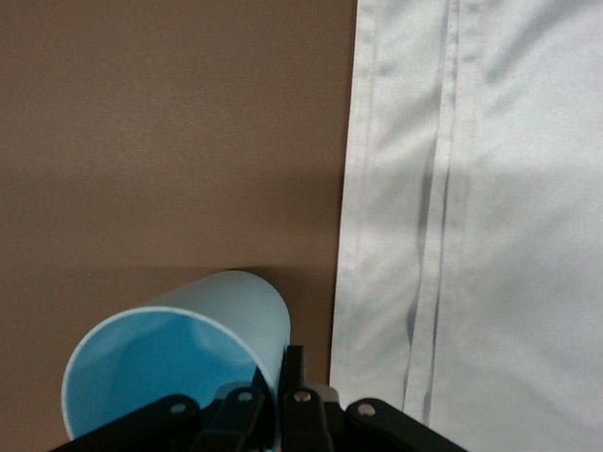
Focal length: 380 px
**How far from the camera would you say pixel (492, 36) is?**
18.4 centimeters

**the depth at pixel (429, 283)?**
20.2 centimeters

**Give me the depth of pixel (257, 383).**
12.9 centimeters

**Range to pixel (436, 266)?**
20.1 centimeters

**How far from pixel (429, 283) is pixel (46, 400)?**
22.1 centimeters

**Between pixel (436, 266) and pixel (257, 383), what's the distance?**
11.7 centimeters

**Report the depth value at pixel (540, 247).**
20.0 centimeters

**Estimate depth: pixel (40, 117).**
19.0 centimeters

